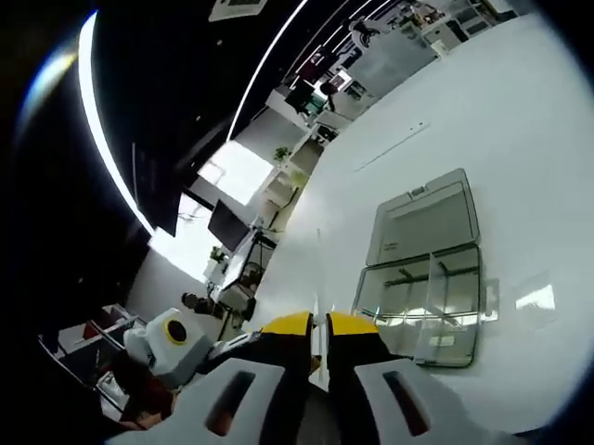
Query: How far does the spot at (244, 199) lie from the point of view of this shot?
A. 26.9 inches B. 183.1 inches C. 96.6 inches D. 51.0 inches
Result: B
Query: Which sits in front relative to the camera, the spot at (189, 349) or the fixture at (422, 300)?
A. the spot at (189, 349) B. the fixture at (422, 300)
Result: A
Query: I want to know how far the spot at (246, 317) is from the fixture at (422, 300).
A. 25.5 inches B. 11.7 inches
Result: A
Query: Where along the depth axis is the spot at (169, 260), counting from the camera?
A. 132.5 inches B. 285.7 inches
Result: A
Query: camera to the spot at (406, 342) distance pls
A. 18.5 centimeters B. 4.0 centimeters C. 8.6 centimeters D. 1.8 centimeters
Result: A
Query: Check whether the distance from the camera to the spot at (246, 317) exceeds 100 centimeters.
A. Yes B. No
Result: B
